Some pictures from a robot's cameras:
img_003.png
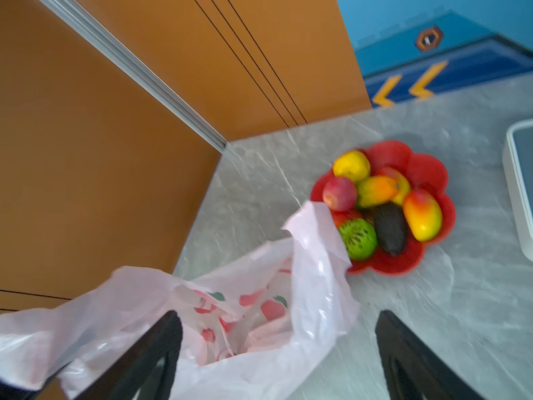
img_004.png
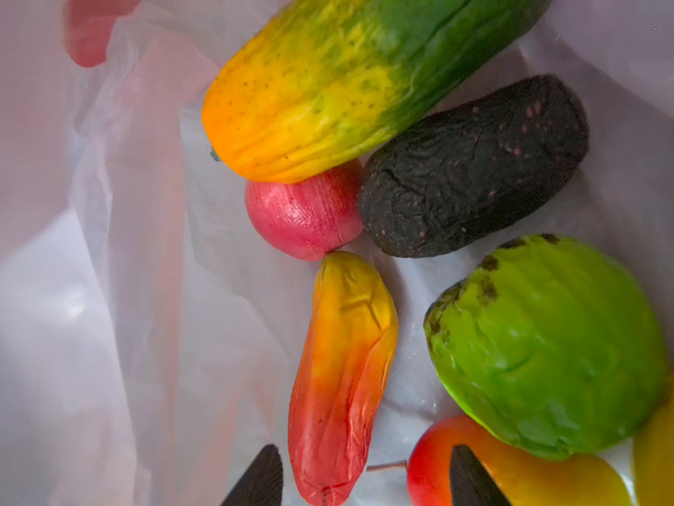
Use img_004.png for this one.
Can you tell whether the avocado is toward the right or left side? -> Right
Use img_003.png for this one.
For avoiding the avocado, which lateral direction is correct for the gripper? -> Left
